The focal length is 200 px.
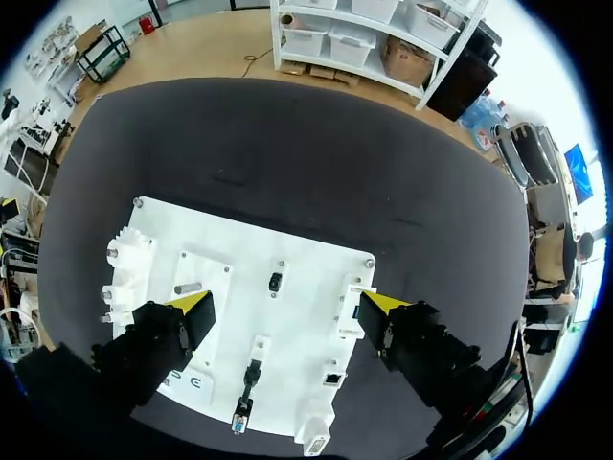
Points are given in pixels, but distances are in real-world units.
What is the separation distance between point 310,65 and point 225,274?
1497mm

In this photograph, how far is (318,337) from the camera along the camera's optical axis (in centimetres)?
17.9

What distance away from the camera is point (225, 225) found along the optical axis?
199 mm

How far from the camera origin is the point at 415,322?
0.064m

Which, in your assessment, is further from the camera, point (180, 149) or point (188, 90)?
point (188, 90)

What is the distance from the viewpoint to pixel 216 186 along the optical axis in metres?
0.216

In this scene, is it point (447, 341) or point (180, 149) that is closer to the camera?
point (447, 341)

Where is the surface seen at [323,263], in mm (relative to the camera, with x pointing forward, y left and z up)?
(195, -27, -38)

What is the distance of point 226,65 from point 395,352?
1.732 m

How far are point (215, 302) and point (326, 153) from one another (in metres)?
0.202

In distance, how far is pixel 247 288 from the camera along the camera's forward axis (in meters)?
0.187

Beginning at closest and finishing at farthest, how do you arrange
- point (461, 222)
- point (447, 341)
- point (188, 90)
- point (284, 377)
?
point (447, 341), point (284, 377), point (461, 222), point (188, 90)

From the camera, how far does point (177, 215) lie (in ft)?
0.656

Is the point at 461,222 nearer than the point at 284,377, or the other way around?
the point at 284,377

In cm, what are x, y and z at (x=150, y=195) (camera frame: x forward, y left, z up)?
(21.1, 18.5, 3.6)

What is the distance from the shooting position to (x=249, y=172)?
0.722 ft

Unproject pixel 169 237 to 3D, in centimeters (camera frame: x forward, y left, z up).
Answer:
(19.4, 14.0, -1.5)

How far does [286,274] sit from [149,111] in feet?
1.125

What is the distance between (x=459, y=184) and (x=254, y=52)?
170.0 cm

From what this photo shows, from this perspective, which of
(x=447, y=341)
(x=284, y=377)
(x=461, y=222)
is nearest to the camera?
(x=447, y=341)

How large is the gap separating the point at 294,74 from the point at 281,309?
4.699 ft

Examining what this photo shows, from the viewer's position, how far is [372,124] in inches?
9.49

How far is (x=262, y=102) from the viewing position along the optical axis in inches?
9.53
